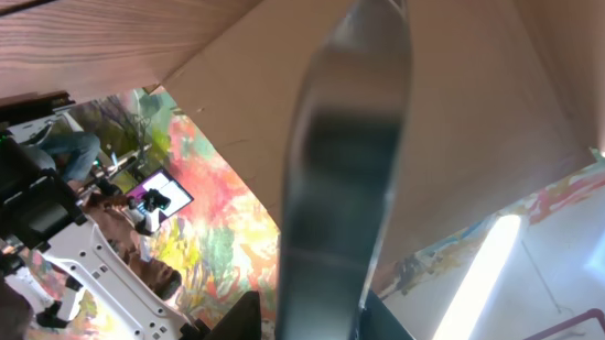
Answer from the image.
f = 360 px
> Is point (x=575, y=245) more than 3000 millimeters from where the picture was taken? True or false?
false
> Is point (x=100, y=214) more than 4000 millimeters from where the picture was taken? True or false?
false
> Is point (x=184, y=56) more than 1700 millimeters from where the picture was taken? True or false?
false
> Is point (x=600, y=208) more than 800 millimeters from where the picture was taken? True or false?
true
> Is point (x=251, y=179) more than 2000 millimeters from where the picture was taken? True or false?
false
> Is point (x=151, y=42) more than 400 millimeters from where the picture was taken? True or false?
true
